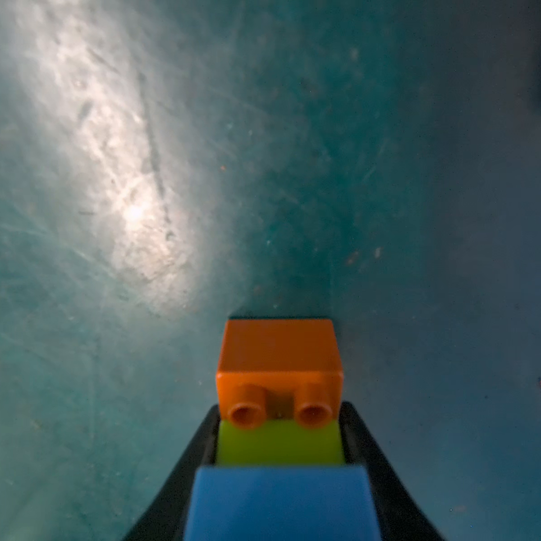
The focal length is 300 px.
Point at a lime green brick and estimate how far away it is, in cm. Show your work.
Position in the image: (255, 446)
Opposite edges: (217, 443), (341, 442)
Size in the image = √((341 - 217)² + (443 - 442)²) = 124 px
True size ≈ 3.0 cm
Distance = focal length × true size / size in the image = 300 × 3.0 / 124 = 7.3 cm
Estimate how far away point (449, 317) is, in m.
0.091
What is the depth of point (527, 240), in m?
0.080
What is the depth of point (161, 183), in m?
0.072
